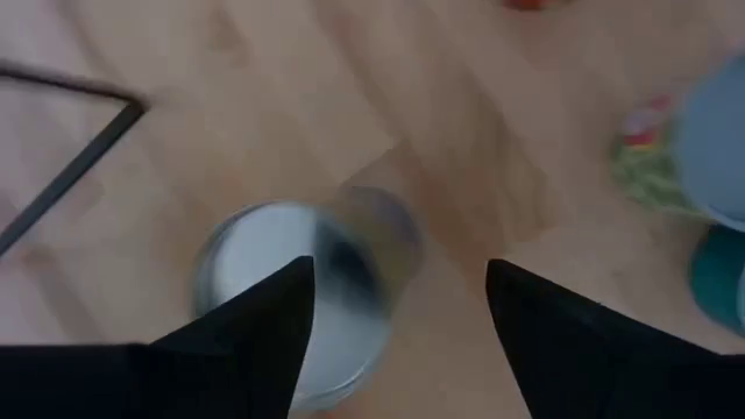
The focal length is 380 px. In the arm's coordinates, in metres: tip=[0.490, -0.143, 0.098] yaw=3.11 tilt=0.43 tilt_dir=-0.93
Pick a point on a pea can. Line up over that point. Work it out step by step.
Pea can: at (347, 328)
Where the gripper would land: (443, 245)
Error right in the picture ≈ -0.019 m
Error up in the picture ≈ -0.017 m
Picture right, in the arm's axes = (cos(yaw), sin(yaw)) = (cos(3.11), sin(3.11)) = (-1.000, 0.032)
Picture up, in the arm's axes = (-sin(yaw), cos(yaw)) = (-0.032, -1.000)
Move = error right × picture right + error up × picture up = -0.019 × (-1.000, 0.032) + (-0.017) × (-0.032, -1.000) = (0.020, 0.016) m
New position = tip + move = (0.490, -0.143) + (0.020, 0.016) = (0.510, -0.127) m
Distance to move = √(0.020² + 0.016²) = 0.026 m
Lined up before moving (within 0.02 m)? 0.026 ≥ 0.02, so no
